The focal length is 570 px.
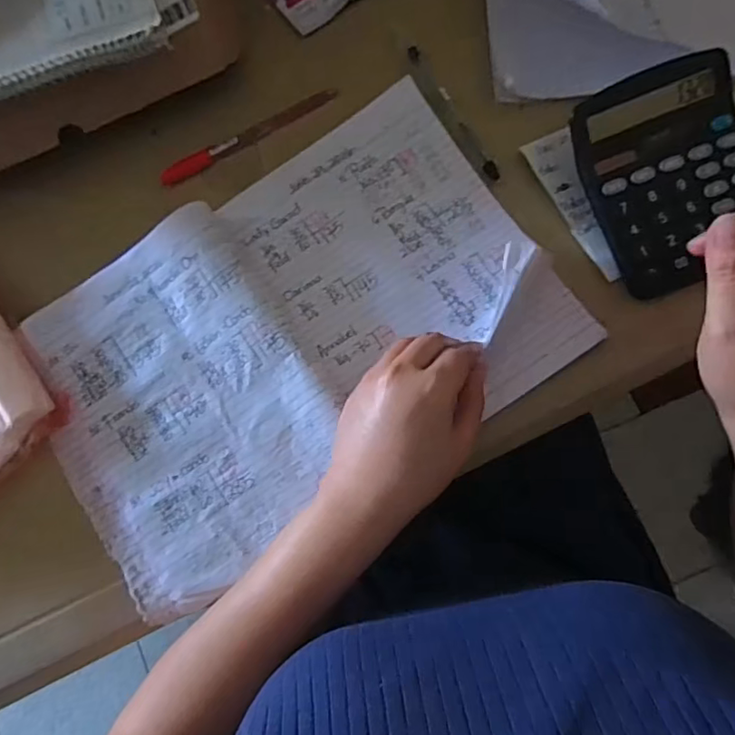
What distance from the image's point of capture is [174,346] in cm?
42.0

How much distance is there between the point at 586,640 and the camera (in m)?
0.263

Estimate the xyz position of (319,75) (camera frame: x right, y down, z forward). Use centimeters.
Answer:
(-3.9, -22.8, 48.9)

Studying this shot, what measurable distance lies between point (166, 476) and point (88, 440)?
0.214ft

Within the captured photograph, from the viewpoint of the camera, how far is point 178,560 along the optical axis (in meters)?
0.377

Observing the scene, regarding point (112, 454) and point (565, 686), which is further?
point (112, 454)

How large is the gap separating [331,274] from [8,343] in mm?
239

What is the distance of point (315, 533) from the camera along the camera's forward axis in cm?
33.2

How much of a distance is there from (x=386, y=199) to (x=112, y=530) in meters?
0.315

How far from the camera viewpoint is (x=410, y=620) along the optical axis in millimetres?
302

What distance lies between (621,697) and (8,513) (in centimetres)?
40.8

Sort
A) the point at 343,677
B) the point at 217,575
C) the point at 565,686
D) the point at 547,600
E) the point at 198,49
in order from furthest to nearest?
1. the point at 198,49
2. the point at 217,575
3. the point at 547,600
4. the point at 343,677
5. the point at 565,686

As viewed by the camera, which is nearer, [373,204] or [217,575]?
[217,575]

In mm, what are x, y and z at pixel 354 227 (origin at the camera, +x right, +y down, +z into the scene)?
(-10, -102, 450)

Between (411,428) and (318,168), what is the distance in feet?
0.772

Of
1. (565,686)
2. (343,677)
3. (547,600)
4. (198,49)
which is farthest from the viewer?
(198,49)

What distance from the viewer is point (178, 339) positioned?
0.421m

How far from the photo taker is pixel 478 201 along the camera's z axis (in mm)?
451

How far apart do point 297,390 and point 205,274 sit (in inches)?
4.30

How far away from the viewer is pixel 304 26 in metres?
0.504

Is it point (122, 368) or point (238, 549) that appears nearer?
point (238, 549)

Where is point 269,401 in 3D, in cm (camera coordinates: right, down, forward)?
(-6.9, 2.6, 40.4)

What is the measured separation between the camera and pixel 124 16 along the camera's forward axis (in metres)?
0.419
